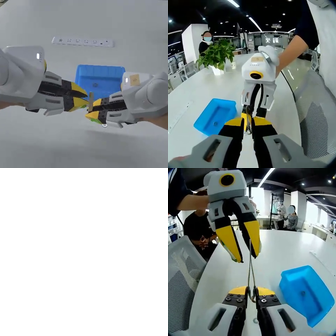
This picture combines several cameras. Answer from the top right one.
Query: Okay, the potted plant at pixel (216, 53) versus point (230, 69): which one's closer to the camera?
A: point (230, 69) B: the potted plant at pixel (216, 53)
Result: B
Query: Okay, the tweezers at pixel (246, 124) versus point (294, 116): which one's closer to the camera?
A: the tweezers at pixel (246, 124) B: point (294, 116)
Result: A
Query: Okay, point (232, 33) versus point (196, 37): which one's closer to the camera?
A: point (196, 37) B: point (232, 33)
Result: A
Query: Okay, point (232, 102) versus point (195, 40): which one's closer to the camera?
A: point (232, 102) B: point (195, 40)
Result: A
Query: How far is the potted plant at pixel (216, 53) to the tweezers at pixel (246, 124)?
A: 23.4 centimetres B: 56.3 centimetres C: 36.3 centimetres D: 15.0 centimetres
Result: B
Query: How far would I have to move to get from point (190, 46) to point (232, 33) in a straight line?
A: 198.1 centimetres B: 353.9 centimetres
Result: B
